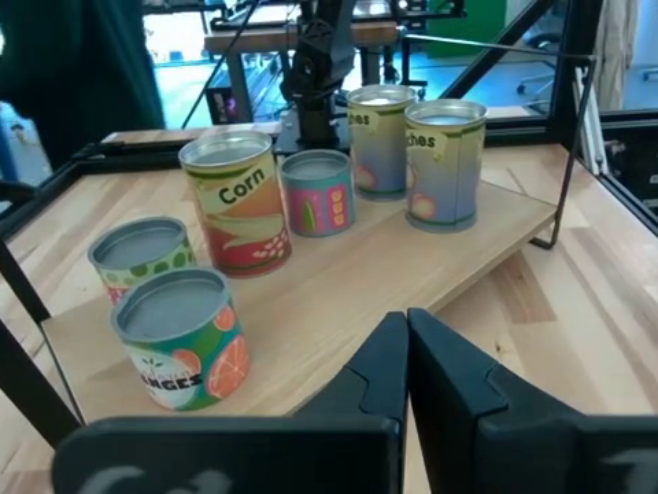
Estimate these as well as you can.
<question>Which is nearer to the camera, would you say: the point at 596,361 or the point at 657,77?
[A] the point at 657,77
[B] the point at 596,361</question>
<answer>[B] the point at 596,361</answer>
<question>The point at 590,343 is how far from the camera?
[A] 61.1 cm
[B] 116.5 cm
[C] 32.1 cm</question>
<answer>[C] 32.1 cm</answer>
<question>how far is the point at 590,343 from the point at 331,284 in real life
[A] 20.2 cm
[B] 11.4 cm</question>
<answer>[A] 20.2 cm</answer>
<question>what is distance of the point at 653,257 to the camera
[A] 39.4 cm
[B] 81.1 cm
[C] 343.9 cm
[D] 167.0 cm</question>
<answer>[A] 39.4 cm</answer>
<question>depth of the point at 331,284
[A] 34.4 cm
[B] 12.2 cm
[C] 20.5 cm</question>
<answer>[A] 34.4 cm</answer>
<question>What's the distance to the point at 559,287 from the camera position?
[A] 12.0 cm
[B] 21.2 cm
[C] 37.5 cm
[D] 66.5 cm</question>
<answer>[C] 37.5 cm</answer>
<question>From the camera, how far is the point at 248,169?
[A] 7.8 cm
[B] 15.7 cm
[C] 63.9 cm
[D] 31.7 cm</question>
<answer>[D] 31.7 cm</answer>
